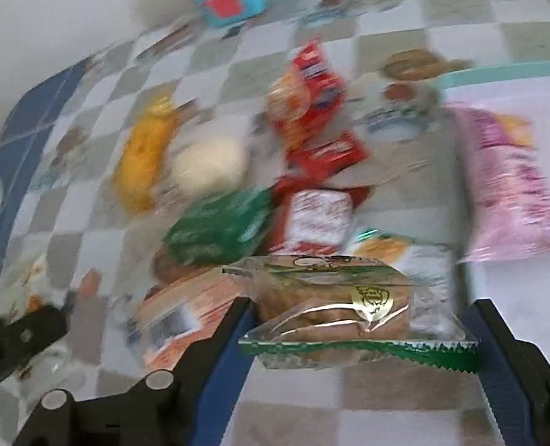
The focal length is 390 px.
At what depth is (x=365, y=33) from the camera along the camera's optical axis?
325 mm

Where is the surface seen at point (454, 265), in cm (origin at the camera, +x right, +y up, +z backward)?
(9.3, -2.3, -18.6)

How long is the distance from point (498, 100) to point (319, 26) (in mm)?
205

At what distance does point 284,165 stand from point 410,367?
0.555 feet

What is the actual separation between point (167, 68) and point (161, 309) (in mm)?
319

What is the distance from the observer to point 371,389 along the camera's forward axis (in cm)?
19.7

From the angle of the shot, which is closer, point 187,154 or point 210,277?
point 210,277

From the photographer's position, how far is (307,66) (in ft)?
0.875

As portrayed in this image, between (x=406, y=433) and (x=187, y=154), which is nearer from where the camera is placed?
(x=406, y=433)

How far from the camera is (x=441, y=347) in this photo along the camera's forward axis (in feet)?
0.288

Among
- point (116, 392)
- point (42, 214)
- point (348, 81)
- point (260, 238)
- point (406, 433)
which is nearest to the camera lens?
point (406, 433)

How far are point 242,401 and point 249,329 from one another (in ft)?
0.479

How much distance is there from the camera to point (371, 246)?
20.8cm

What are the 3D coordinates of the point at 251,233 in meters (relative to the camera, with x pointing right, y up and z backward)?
(-0.014, -0.006, -0.229)

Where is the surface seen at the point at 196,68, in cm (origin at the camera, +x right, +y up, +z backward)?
(-9.5, 17.0, -40.7)

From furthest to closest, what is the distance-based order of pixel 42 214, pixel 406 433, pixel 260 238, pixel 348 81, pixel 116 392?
pixel 42 214 > pixel 348 81 > pixel 116 392 > pixel 260 238 > pixel 406 433

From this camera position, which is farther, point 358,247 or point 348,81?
point 348,81

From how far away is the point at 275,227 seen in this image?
228 mm

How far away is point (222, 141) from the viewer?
0.923ft

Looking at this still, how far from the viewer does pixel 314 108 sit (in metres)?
0.258

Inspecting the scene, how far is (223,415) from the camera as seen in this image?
0.272 feet

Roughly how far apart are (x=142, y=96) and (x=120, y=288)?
0.237 metres

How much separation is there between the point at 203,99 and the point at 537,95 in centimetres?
30.2
